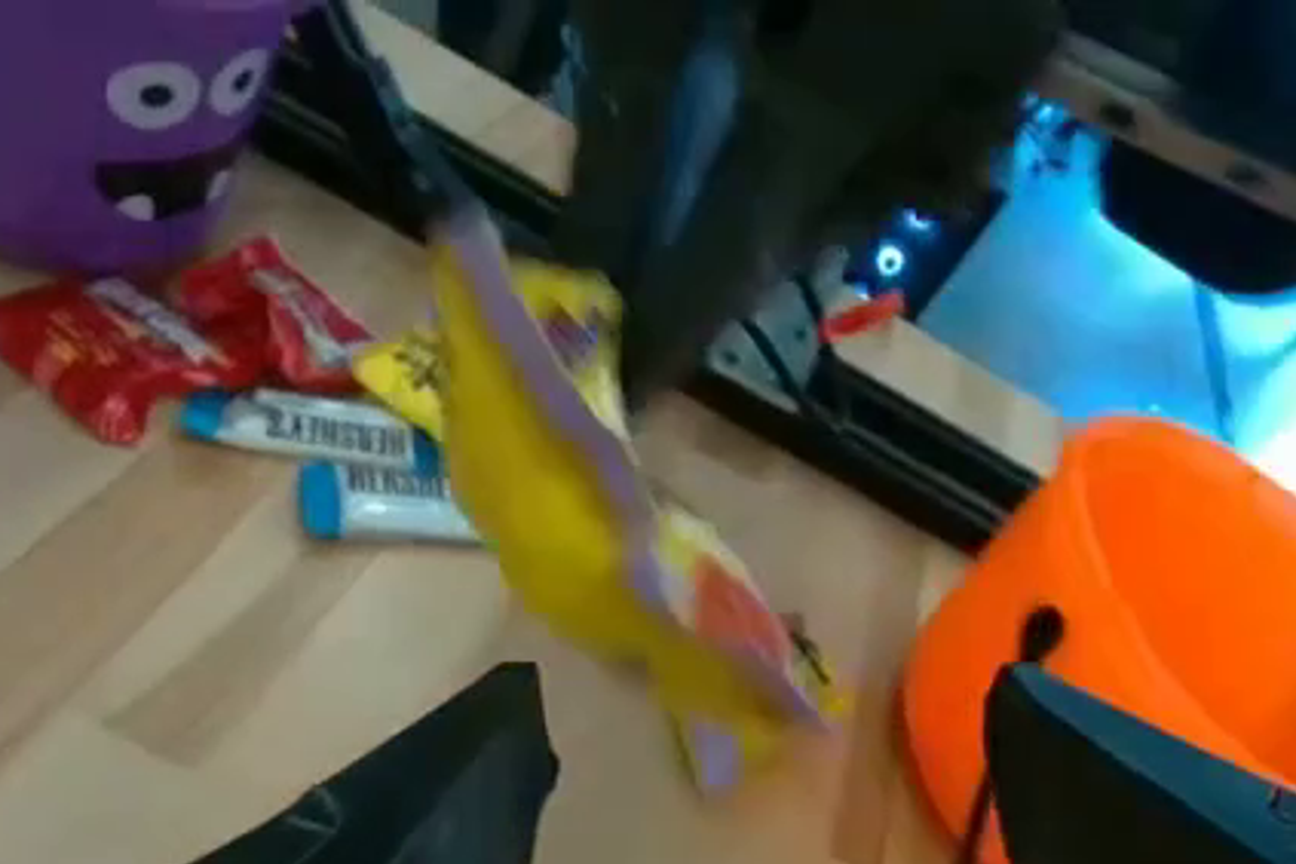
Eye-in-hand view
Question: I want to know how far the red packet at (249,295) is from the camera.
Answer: About 39 cm from the camera.

